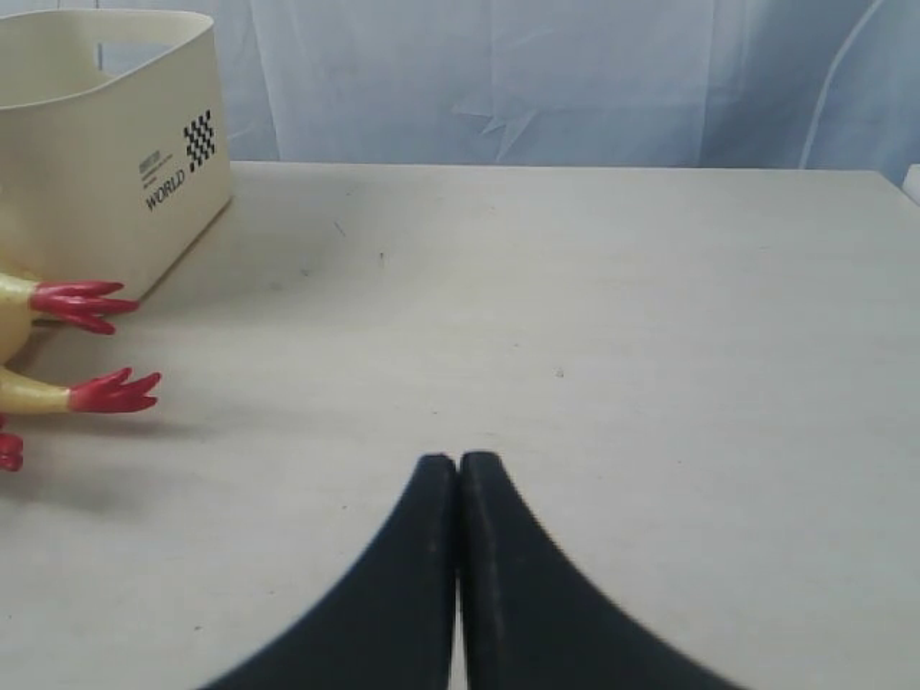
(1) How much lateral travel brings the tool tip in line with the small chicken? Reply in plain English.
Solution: Lining my fingers up with the small chicken takes a sideways move of 0.179 m left.
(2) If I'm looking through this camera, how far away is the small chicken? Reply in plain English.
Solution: From where the picture was taken, the small chicken is about 0.340 m away.
